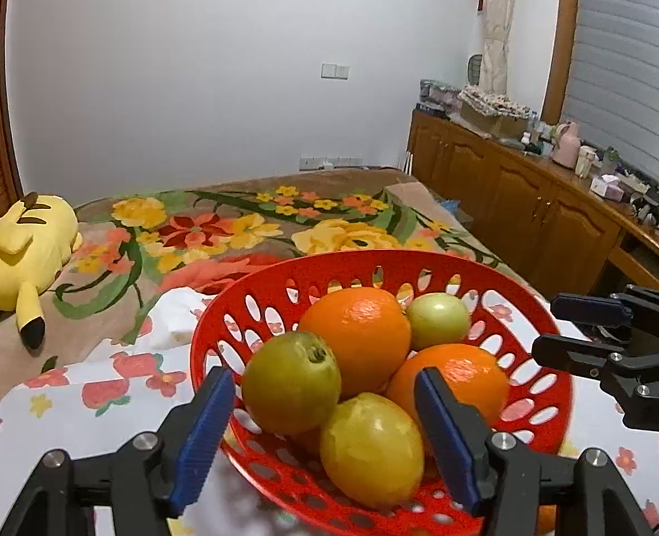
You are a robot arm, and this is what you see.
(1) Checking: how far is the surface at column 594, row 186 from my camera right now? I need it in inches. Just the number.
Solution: 43.6
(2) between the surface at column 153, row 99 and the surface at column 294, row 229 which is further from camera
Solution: surface at column 153, row 99
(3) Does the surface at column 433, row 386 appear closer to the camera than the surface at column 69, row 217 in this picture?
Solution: yes
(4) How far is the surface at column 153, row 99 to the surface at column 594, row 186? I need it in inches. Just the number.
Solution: 86.6
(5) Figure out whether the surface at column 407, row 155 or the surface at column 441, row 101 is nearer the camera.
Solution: surface at column 441, row 101
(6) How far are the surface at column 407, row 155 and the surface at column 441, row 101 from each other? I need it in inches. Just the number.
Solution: 19.4
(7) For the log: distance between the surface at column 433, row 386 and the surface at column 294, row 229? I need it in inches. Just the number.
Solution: 38.5
